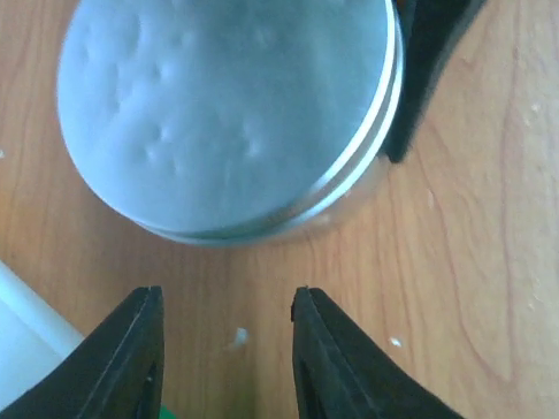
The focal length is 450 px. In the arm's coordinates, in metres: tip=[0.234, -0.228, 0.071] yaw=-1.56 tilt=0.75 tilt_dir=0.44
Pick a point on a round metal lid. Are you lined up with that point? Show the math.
Round metal lid: at (227, 60)
Spot straight below the gripper: (295, 297)
Error right in the picture ~ 0.004 m
Error up in the picture ~ 0.054 m
Picture right, in the arm's axes = (cos(yaw), sin(yaw)) = (cos(-1.56), sin(-1.56)) = (0.011, -1.000)
Picture up, in the arm's axes = (-sin(yaw), cos(yaw)) = (1.000, 0.011)
Move = error right * picture right + error up * picture up = 0.004 * (0.011, -1.000) + 0.054 * (1.000, 0.011) = (0.054, -0.003) m
Goal = tip + move = (0.234, -0.228) + (0.054, -0.003) = (0.288, -0.231) m
Distance to move = sqrt(0.054**2 + (-0.003)**2) = 0.054 m
Lined up (within 0.02 m)? 0.054 >= 0.02, so no
